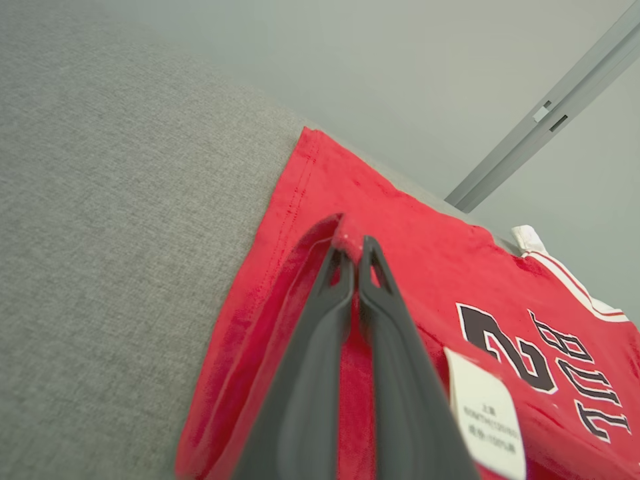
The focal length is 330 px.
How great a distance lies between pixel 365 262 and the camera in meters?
0.092

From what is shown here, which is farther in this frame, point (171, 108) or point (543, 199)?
point (543, 199)

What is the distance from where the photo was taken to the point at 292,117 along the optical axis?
0.305 metres

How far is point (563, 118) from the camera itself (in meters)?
0.543

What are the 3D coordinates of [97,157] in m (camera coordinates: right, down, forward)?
(-0.112, -0.042, 0.165)

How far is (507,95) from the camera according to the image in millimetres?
534

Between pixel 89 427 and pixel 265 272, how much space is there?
3.42 inches

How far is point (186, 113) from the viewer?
0.223 metres

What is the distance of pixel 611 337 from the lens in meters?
0.307

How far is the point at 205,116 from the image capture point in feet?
0.759

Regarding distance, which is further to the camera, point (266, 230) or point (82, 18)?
point (82, 18)

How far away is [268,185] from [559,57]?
56.6 cm

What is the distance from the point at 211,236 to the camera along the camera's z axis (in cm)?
16.6

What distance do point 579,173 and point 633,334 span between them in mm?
399

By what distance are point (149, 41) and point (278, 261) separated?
0.792ft

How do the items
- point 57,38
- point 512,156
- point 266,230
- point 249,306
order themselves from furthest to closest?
1. point 512,156
2. point 57,38
3. point 266,230
4. point 249,306

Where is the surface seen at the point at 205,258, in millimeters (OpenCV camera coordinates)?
(-54, 8, 156)

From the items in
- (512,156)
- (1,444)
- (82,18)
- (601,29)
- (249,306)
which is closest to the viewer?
(1,444)

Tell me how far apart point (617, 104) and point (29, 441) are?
2.585 ft

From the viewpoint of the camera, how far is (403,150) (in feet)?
2.062

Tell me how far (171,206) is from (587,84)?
26.46 inches

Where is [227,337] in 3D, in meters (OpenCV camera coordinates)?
(-0.038, 0.040, 0.136)

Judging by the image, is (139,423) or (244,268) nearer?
(139,423)
